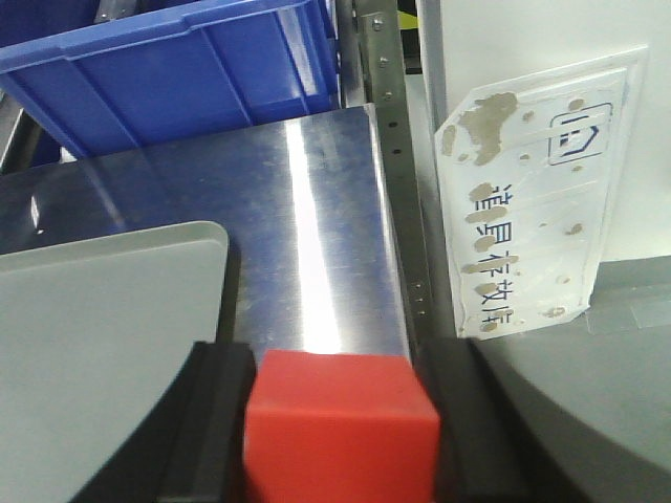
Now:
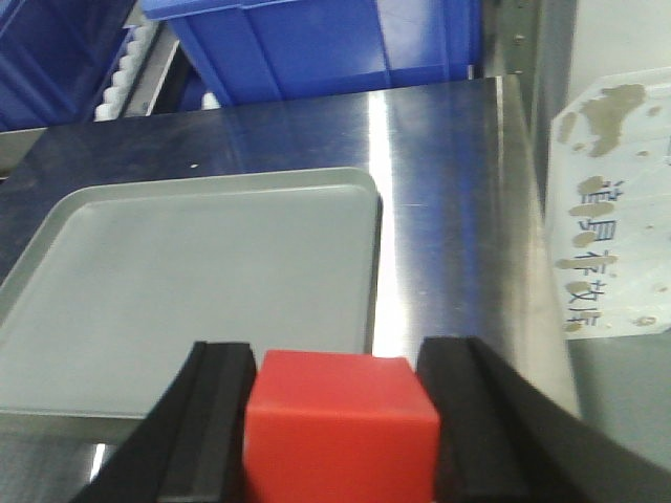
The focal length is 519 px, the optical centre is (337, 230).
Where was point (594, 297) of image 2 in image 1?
[504, 296]
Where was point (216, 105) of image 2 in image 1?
[71, 158]
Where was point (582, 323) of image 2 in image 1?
[497, 321]
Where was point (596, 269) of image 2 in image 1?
[500, 270]
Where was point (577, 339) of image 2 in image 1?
[495, 337]
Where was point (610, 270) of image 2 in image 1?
[514, 269]
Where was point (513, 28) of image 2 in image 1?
[376, 52]
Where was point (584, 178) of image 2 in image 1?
[474, 186]
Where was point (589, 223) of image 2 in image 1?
[486, 228]
